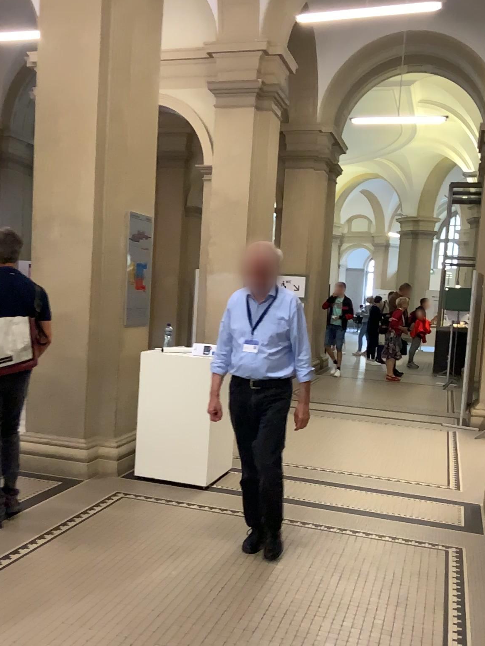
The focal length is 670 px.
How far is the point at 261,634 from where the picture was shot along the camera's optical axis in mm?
2889

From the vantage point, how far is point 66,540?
152 inches

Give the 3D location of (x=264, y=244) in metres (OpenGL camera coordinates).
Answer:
(0.12, 0.44, -3.74)

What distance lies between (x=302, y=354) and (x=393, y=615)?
147 cm

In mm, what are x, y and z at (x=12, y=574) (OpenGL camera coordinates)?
(-1165, -1277, -3360)

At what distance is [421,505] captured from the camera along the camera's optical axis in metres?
4.77

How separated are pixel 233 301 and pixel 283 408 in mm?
692

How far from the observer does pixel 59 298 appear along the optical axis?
4.93 meters

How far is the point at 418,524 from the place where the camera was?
447 cm

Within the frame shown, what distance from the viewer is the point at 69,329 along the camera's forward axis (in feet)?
16.3

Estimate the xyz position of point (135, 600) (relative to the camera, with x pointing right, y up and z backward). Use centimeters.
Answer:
(-51, -131, -314)

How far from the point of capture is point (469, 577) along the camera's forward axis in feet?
12.0

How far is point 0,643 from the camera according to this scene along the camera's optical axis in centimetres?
270

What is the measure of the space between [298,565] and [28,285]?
2.26 m

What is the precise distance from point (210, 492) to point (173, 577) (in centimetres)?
146

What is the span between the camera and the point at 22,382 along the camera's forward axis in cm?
404
